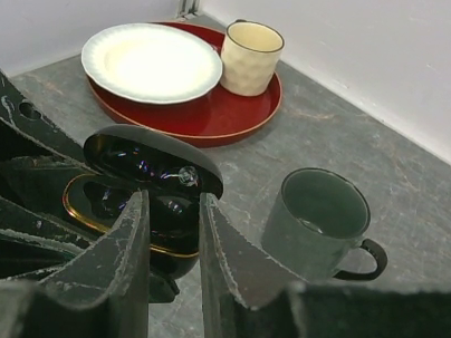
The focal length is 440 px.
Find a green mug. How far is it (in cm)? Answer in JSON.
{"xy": [319, 220], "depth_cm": 47.9}
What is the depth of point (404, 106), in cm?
69.5
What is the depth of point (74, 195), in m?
0.16
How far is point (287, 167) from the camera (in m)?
0.58
